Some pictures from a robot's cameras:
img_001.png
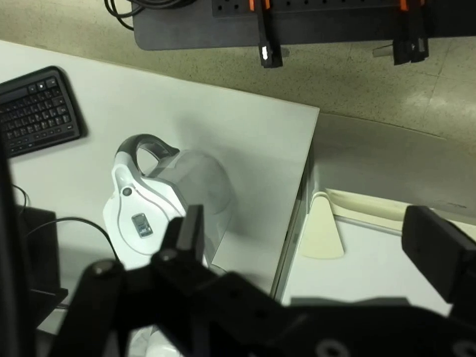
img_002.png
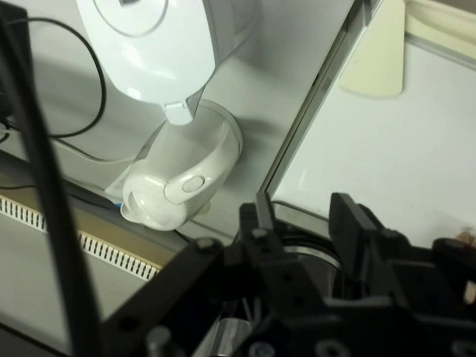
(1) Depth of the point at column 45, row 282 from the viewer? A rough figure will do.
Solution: I'd estimate 74 cm.
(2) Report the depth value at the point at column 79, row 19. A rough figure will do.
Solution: Somewhere near 72 cm.
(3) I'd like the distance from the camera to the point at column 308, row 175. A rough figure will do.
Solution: That's 55 cm.
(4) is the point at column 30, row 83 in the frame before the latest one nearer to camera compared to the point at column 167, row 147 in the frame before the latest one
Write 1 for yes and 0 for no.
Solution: 0
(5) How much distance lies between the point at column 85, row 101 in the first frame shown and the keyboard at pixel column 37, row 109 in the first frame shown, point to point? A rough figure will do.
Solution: Around 11 cm.
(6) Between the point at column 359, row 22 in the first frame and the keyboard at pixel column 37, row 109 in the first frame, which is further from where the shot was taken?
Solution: Probably the keyboard at pixel column 37, row 109 in the first frame.
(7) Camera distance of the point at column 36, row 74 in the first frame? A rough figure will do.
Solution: About 78 cm.
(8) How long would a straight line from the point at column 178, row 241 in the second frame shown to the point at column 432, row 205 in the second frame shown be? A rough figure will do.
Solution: Somewhere around 57 cm.
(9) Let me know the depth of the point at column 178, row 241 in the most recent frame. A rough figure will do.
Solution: Looks like 88 cm.
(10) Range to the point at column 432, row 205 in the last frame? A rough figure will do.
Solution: Maybe 52 cm.
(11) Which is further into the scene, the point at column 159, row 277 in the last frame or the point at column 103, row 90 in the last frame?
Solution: The point at column 103, row 90 in the last frame sits farther back.
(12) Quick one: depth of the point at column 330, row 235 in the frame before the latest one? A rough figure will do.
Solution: 60 cm, roughly.
